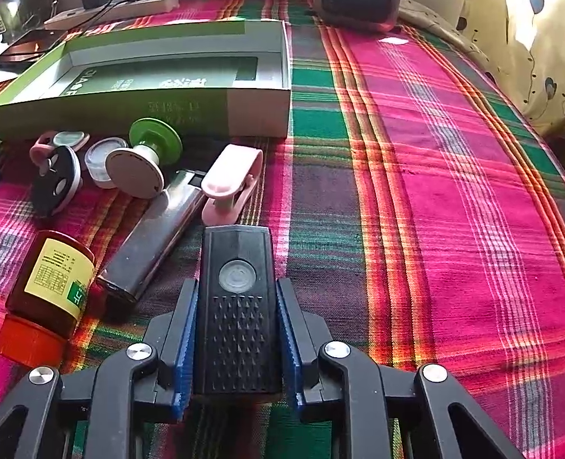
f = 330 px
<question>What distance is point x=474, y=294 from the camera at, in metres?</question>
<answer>0.139 m</answer>
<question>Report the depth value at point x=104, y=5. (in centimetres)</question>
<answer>41.2 cm</answer>
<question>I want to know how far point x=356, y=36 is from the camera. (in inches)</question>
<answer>13.9 in</answer>
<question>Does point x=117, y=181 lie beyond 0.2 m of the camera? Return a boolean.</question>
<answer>false</answer>
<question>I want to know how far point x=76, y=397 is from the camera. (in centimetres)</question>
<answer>5.9 cm</answer>
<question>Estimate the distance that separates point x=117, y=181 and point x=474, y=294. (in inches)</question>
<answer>7.5 in</answer>
